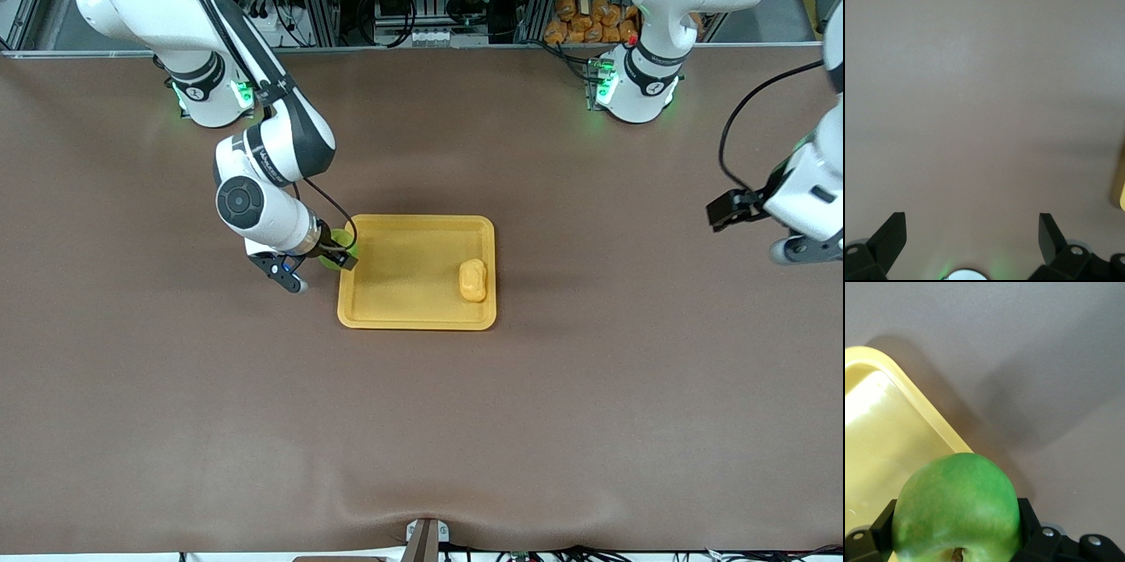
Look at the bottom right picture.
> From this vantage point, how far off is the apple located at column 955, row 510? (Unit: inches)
Depth: 4.5 in.
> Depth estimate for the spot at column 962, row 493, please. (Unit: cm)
Maybe 11.9 cm.
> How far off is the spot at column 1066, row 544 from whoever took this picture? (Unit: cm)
About 10.6 cm from the camera.
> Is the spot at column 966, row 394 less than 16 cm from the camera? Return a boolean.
false
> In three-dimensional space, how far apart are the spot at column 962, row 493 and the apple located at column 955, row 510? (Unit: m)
They're about 0.009 m apart.
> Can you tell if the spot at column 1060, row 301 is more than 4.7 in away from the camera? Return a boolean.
true
